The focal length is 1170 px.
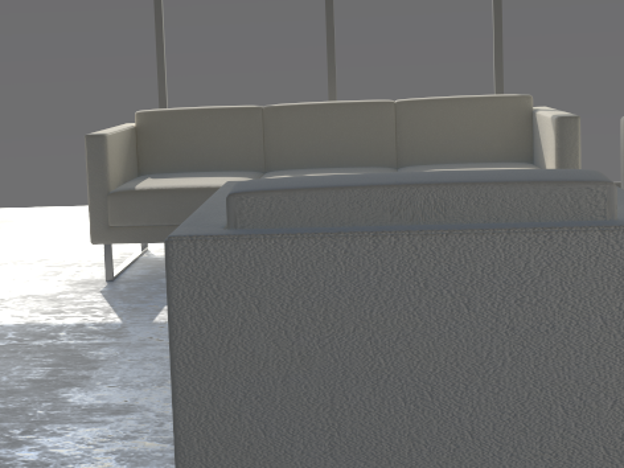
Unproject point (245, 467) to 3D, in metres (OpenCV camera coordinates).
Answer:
(-0.10, 0.35, 1.78)

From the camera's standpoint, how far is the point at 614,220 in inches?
69.5

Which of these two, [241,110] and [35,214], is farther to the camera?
[35,214]

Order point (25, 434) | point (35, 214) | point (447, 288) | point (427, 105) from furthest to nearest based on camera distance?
point (35, 214), point (427, 105), point (25, 434), point (447, 288)

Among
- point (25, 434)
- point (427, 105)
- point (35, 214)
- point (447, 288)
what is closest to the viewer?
point (447, 288)

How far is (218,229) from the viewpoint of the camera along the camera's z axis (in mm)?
1789

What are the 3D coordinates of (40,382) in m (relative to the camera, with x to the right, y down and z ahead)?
(-0.74, 0.41, 3.17)

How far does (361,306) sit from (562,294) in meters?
0.28

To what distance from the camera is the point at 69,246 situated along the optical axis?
18.3 feet

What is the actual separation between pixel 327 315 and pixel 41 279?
10.5 feet

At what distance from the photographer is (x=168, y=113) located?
5110mm

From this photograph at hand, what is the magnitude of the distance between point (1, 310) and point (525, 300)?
2.80 m

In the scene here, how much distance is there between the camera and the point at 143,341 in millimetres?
3613

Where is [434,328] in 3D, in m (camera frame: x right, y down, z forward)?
(0.17, 0.14, 1.73)

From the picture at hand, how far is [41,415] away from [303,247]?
4.54 ft

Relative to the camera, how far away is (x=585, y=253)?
171 cm

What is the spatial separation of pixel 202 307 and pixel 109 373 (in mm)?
1583

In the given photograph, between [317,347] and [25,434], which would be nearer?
[317,347]

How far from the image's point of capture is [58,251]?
5426mm

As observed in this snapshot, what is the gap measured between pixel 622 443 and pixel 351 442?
38cm

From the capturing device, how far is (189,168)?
202 inches

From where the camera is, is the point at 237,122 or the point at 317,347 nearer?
the point at 317,347

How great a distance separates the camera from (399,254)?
5.64 ft
